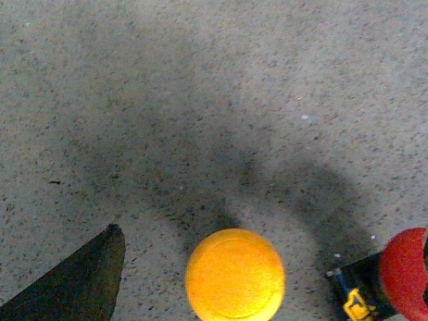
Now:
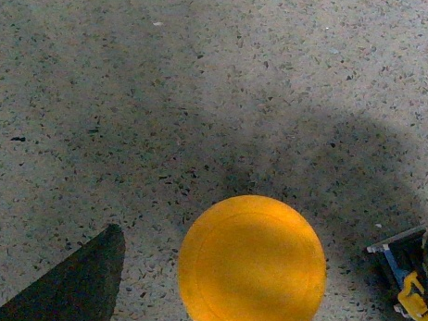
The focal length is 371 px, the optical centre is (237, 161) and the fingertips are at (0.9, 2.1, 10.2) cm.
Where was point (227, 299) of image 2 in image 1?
[219, 297]
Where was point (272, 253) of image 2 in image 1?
[248, 269]
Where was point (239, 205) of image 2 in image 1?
[228, 235]
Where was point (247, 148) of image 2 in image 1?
[235, 193]
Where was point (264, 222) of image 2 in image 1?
[245, 246]
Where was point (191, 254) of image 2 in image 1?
[193, 267]
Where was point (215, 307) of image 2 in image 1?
[210, 303]
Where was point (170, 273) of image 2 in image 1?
[173, 291]
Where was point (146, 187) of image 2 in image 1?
[155, 222]
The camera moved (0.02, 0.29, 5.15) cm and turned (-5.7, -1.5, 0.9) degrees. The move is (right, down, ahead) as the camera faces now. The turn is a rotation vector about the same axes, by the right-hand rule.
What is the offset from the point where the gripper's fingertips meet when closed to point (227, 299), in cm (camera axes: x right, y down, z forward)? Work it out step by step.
In image 1: (219, 297)
Lens distortion: small
Without the rotation = (219, 297) rotated by (5.7, 1.5, -0.9) degrees = (231, 257)
Shift in y = 257 - 299 = -42 px
Pixels from centre = 257 - 161 = 96 px
Depth = (focal length * move down - pixels from centre * move ahead) / shift = (371 * 0.29 - 96 * 5.15) / (-42) = (107.59 - 494.4) / (-42) = -386.81 / (-42) = 9.2 cm
Right of the camera = (x - centre x) * depth / focal length = (227 - 237) * 9.2 / 371 = -0.2 cm
Down from the camera = (y - centre y) * depth / focal length = (299 - 161) * 9.2 / 371 = 3.4 cm
Offset = (right, down, depth) - fingertips = (-0.2, 3.4, 9.2) - (0.9, 2.1, 10.2) = (-1.1, 1.3, -1.0) cm
Would closing now pinch that exact spot? yes
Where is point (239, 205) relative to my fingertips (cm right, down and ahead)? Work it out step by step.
In image 1: (228, 235)
Lens distortion: small
Without the rotation = (228, 235) rotated by (5.7, 1.5, -0.9) degrees = (239, 197)
Shift in y = 197 - 205 = -8 px, too small to triangulate
Depth by eye ~ 9.8 cm
Right of the camera = (x - centre x) * depth / focal length = (239 - 237) * 9.8 / 371 = 0.1 cm
Down from the camera = (y - centre y) * depth / focal length = (205 - 161) * 9.8 / 371 = 1.2 cm
Offset = (right, down, depth) - fingertips = (0.1, 1.2, 9.8) - (0.9, 2.1, 10.2) = (-0.8, -0.9, -0.4) cm
Would closing now pinch that exact spot? yes
